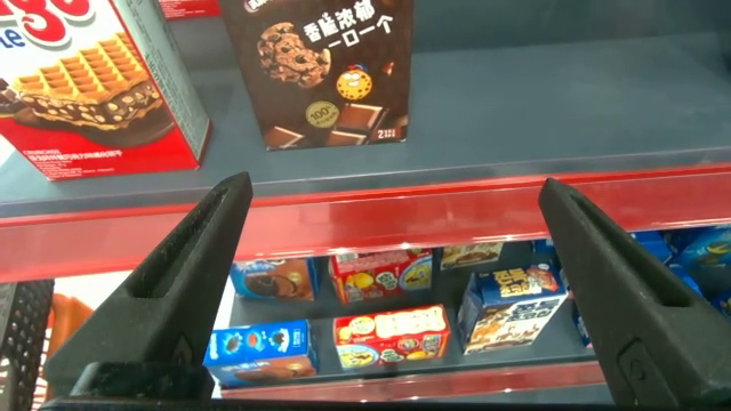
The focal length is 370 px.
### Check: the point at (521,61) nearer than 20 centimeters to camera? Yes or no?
No.

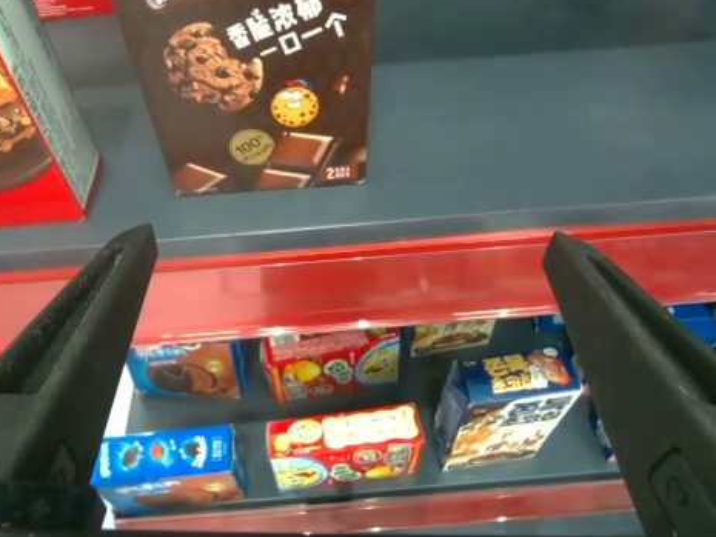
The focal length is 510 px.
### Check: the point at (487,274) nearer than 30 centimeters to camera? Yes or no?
Yes.

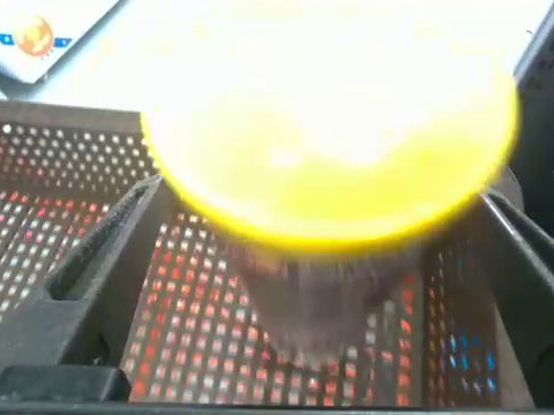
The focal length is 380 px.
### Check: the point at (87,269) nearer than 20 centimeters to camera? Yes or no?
Yes.

